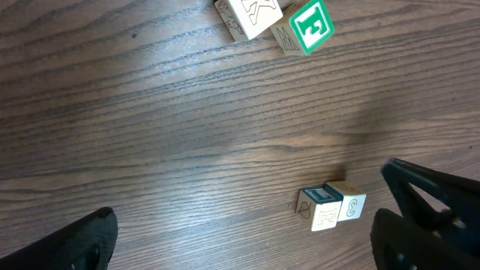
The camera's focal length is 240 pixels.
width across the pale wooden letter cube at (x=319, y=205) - 1.6 in
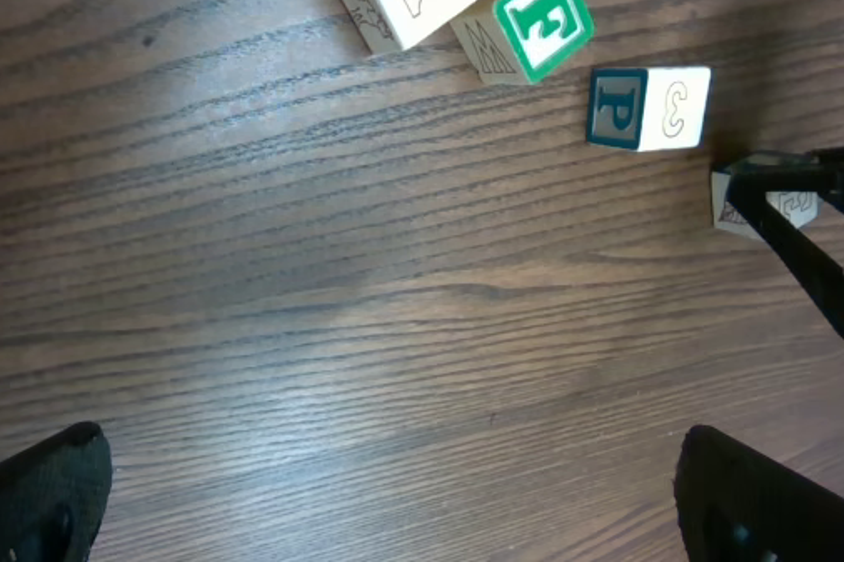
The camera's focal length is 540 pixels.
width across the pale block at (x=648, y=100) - 1.1 in
